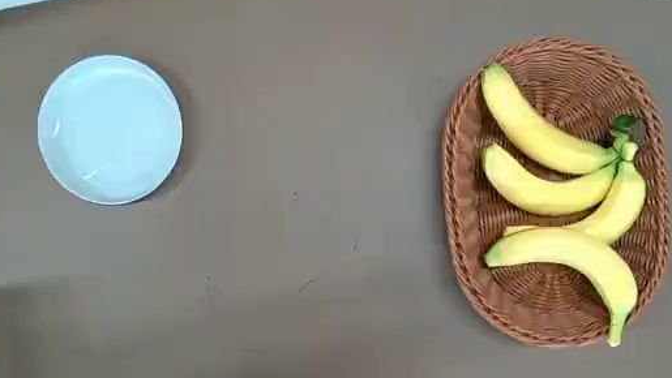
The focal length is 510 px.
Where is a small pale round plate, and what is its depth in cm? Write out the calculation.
Location: (110, 128)
Edges: (57, 77), (162, 182)
Span in pixels = sqrt((162 - 57)^2 + (182 - 77)^2) = 148 px
Actual span ≈ 18.8 cm
Depth = focal length * actual span / span in pixels = 510 * 18.8 / 148 = 64.8 cm
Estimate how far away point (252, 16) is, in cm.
63.7
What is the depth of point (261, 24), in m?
0.636
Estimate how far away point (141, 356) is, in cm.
65.7
